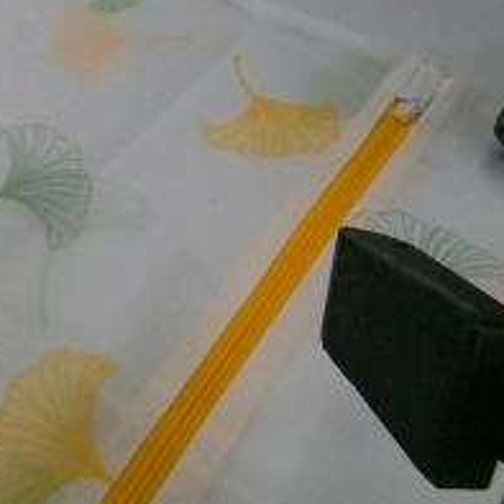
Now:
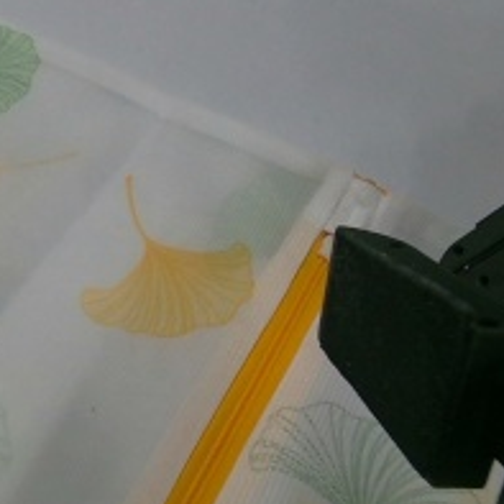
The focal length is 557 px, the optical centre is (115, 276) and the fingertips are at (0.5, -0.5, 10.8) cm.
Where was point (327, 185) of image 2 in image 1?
[400, 69]
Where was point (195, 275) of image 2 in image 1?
[293, 119]
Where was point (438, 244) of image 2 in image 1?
[494, 113]
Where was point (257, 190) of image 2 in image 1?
[342, 69]
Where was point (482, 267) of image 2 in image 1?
out of view
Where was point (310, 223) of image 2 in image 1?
[386, 92]
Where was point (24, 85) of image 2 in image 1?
out of view
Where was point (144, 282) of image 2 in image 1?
[252, 122]
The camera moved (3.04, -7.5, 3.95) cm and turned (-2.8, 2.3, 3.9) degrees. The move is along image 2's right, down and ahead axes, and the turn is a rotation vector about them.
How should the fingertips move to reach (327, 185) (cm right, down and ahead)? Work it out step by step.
In image 1: (400, 69)
Lens distortion: small
Without the rotation = (400, 69) rotated by (2.8, -2.3, -3.9) degrees = (362, 23)
Shift in y = 23 - 185 = -162 px
Pixels from centre = 23 - 276 = -253 px
Depth = (focal length * move down - pixels from centre * move ahead) / shift = (557 * (-7.5) - (-253) * 3.95) / (-162) = (-4177.5 - (-999.35)) / (-162) = -3178.15 / (-162) = 19.6 cm
Right of the camera = (x - centre x) * depth / focal length = (327 - 115) * 19.6 / 557 = 7.5 cm
Down from the camera = (y - centre y) * depth / focal length = (185 - 276) * 19.6 / 557 = -3.2 cm
From the fingertips = (right, down, depth) - fingertips = (7.5, -3.2, 19.6) - (0.5, -0.5, 10.8) = (7.0, -2.7, 8.8) cm
If I closed now, would that point be between the fingertips? no
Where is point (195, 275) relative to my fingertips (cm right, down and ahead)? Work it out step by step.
In image 1: (293, 119)
Lens distortion: small
Without the rotation = (293, 119) rotated by (2.8, -2.3, -3.9) degrees = (259, 80)
Shift in y = 80 - 275 = -195 px
Pixels from centre = 80 - 276 = -196 px
Depth = (focal length * move down - pixels from centre * move ahead) / shift = (557 * (-7.5) - (-196) * 3.95) / (-195) = (-4177.5 - (-774.2)) / (-195) = -3403.3 / (-195) = 17.5 cm
Right of the camera = (x - centre x) * depth / focal length = (195 - 115) * 17.5 / 557 = 2.5 cm
Down from the camera = (y - centre y) * depth / focal length = (275 - 276) * 17.5 / 557 = 0.0 cm
From the fingertips = (right, down, depth) - fingertips = (2.5, 0.0, 17.5) - (0.5, -0.5, 10.8) = (2.0, 0.5, 6.7) cm
If I closed now, would that point be between the fingertips? no
